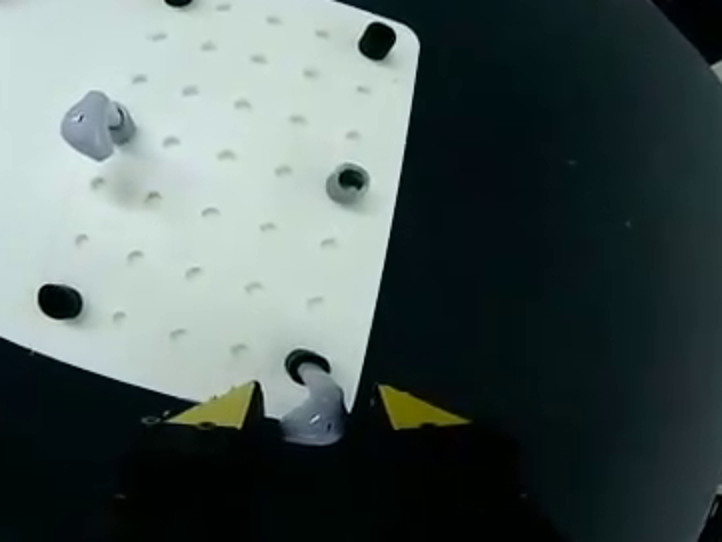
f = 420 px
Operator: I'd like the distance from the camera to the spot at (217, 79). Use mm.
Robot: The depth is 131mm.
Operator: I'd like the distance from the camera to the spot at (23, 435). Use mm.
Robot: The depth is 108mm.
Operator: I'd like the distance from the camera to the spot at (501, 261). Use mm.
Robot: The depth is 170mm.
Operator: I'd like the distance from the camera to the spot at (315, 361). Use mm.
Robot: The depth is 126mm.
Operator: I'd like the distance from the camera to the spot at (119, 175). Use mm.
Robot: The depth is 119mm.
